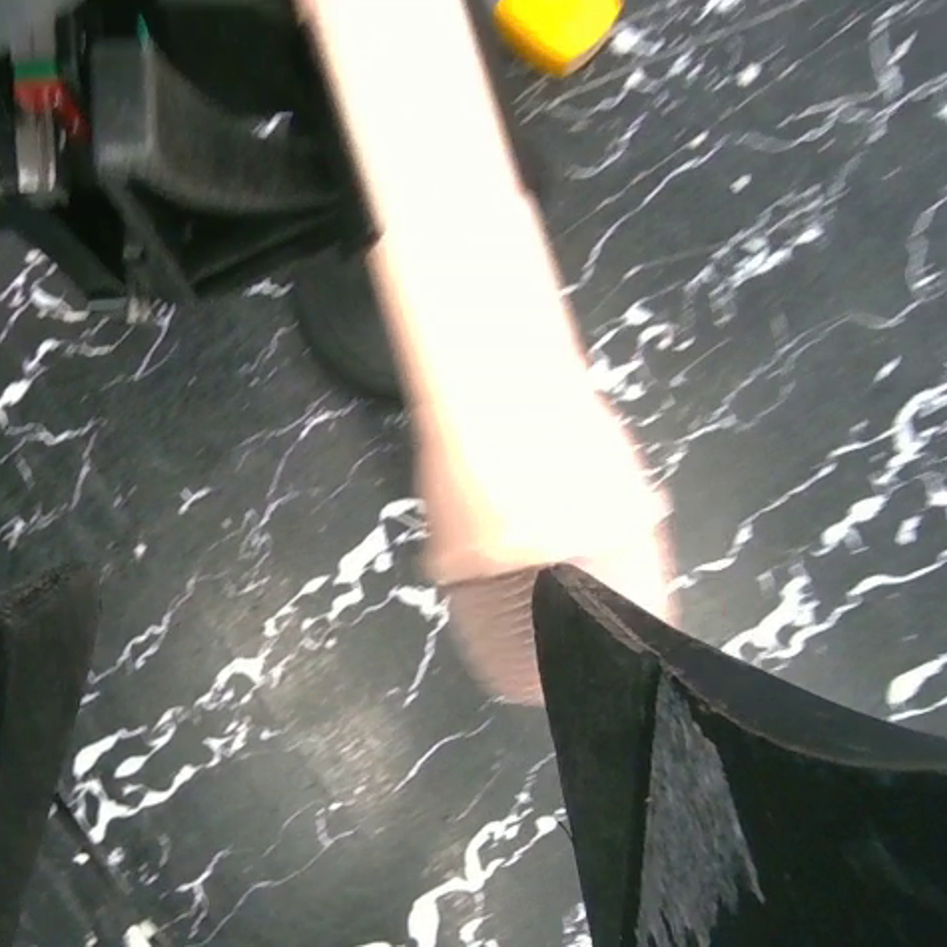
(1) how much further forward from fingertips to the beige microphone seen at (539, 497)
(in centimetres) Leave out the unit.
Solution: 1.5
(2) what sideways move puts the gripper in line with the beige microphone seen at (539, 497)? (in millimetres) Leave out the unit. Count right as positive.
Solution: 41
